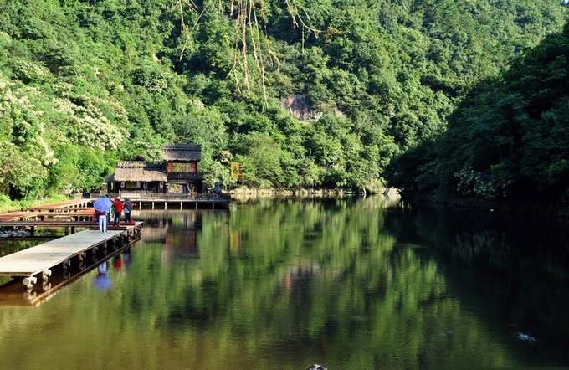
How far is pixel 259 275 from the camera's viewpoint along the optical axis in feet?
61.0

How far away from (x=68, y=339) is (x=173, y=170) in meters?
47.9

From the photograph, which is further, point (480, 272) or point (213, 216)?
point (213, 216)

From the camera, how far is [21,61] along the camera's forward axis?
223ft

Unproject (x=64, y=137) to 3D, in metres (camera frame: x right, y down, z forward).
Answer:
(-18.68, -4.01, 49.84)

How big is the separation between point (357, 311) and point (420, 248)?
1221 centimetres

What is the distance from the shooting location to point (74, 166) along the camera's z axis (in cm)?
5031

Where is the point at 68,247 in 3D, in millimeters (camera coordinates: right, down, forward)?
(-7233, 2085, 19672)

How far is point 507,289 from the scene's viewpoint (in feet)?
55.7

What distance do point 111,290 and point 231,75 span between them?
12056 mm

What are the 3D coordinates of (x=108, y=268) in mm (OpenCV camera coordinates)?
(-5811, 2747, 19406)

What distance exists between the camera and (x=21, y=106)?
38750mm

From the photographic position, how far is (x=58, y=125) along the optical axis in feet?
180

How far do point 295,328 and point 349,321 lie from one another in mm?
1398

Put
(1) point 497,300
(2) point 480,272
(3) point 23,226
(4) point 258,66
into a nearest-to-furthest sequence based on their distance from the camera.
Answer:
(4) point 258,66 → (1) point 497,300 → (2) point 480,272 → (3) point 23,226

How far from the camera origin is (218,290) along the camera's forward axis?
16219mm

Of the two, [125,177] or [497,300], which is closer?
[497,300]

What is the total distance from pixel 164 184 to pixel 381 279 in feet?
140

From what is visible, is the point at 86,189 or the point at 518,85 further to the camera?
the point at 86,189

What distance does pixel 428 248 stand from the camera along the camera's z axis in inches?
1009

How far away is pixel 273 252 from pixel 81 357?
1355 centimetres

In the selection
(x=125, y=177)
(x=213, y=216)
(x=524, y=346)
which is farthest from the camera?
(x=125, y=177)

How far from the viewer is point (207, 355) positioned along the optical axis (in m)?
10.6
